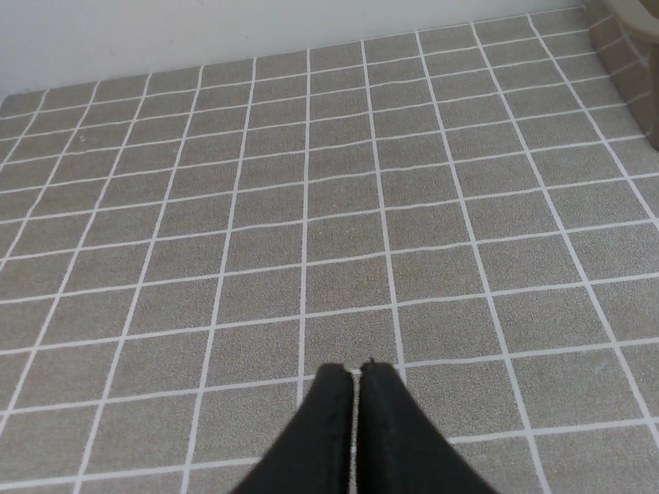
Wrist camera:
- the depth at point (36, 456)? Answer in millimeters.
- Its depth is about 270 mm.
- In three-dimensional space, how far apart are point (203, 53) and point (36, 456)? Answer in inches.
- ~15.5 in
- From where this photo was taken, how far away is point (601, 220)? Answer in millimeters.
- 337 mm or so.
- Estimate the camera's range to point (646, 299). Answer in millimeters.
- Around 291 mm.
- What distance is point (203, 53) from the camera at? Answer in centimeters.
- Estimated at 56.1 cm.
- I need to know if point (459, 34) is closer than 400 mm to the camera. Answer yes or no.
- no
